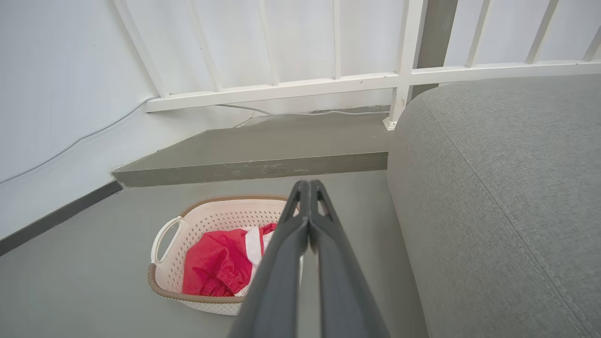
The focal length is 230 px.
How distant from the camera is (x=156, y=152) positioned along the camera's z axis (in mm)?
883

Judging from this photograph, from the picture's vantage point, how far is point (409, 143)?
41.8 cm

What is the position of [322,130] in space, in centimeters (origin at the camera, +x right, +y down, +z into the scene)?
(8.1, -13.8, 86.6)

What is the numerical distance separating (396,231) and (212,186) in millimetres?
597

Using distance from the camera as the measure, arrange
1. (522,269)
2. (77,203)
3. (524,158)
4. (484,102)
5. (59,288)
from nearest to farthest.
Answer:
(522,269) → (524,158) → (484,102) → (59,288) → (77,203)

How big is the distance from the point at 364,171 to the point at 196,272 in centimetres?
55.4

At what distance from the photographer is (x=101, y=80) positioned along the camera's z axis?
68.0 cm

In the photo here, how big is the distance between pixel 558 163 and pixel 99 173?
1123 mm

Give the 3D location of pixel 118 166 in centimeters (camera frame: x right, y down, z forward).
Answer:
(-66.2, -0.4, 81.3)

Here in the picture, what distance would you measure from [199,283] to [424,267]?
41.9 centimetres

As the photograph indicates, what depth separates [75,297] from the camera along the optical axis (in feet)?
1.767

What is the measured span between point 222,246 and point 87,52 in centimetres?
68.2

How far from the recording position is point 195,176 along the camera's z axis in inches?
31.80

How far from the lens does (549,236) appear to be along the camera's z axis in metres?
0.190

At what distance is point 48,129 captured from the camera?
0.642m

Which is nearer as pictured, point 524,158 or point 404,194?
point 524,158

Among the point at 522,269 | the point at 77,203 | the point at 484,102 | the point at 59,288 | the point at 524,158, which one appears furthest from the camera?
the point at 77,203

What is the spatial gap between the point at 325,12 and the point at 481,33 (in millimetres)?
498

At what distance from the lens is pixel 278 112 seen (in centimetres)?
103.8

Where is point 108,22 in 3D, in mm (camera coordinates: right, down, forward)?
(-558, -421, 635)

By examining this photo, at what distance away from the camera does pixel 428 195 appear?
0.334 metres

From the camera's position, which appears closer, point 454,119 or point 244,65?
point 454,119

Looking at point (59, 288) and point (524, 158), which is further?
point (59, 288)
